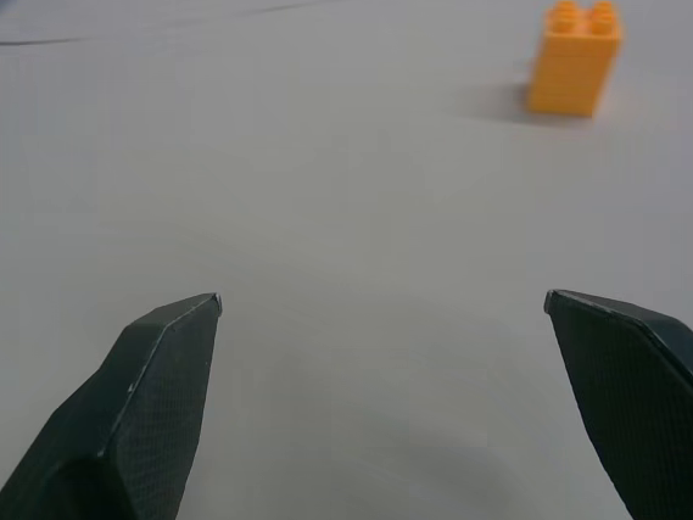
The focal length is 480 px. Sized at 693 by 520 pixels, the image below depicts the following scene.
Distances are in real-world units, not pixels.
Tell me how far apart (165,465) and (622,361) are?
2.83 inches

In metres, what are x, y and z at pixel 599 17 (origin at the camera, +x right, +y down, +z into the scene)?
(0.103, -0.098, 0.198)

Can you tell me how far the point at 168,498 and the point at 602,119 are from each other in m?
0.221

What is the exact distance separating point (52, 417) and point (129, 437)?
0.010 metres

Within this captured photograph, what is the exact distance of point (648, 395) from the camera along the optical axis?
0.070 meters

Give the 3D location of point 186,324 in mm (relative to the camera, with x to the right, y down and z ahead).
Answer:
(-27, 11, 80)

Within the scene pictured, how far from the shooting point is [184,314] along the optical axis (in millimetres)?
80

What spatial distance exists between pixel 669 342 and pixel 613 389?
0.047 ft

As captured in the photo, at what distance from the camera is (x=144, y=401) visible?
0.062 m

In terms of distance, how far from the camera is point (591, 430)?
0.282 ft

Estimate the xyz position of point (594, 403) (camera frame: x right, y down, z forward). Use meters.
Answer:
(0.044, 0.026, 0.085)

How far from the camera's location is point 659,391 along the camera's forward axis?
0.068 metres

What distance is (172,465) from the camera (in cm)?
7.0

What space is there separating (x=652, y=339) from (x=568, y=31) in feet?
0.566

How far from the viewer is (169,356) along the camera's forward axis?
2.83 inches

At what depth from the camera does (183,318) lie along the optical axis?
0.080m

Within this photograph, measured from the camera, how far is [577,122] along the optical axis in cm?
21.3
